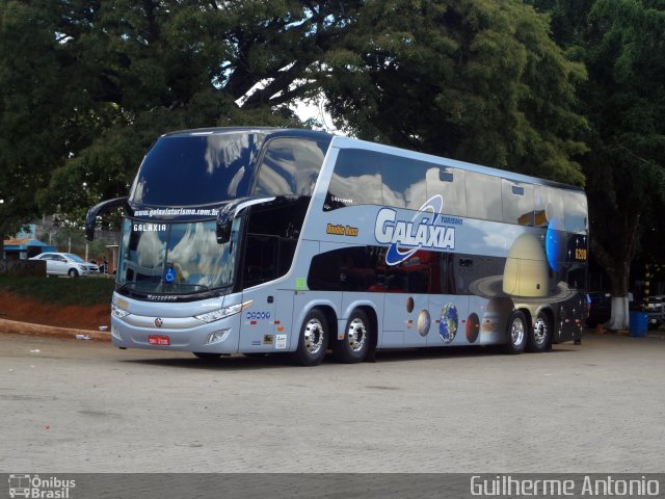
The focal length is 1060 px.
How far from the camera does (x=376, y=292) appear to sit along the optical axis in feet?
70.1

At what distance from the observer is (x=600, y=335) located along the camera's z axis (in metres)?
38.6

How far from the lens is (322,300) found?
1986 centimetres

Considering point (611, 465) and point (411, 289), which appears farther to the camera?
point (411, 289)

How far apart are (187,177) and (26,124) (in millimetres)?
10344

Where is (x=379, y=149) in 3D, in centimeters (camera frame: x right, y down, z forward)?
(95, -202, 2133)

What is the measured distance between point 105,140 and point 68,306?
9506mm

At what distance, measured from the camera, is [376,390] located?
15.9m

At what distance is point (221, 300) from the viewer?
1792cm

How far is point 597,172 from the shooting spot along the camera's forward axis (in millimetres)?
35062

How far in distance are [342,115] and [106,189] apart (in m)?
6.73

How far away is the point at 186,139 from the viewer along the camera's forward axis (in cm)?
1914

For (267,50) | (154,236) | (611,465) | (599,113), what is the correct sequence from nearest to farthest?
(611,465)
(154,236)
(267,50)
(599,113)

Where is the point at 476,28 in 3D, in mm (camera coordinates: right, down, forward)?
(3809, -5844, 27984)

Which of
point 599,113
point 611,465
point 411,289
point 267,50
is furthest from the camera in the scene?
point 599,113

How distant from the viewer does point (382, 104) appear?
29891mm

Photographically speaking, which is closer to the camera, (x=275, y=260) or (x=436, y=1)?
(x=275, y=260)

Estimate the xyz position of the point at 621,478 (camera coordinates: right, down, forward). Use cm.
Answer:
(245, 194, 894)

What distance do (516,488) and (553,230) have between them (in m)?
19.9

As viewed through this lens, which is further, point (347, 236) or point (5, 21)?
point (5, 21)

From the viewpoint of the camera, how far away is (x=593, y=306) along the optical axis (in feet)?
144

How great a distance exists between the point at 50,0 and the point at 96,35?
1524 millimetres

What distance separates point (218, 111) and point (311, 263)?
8262 mm
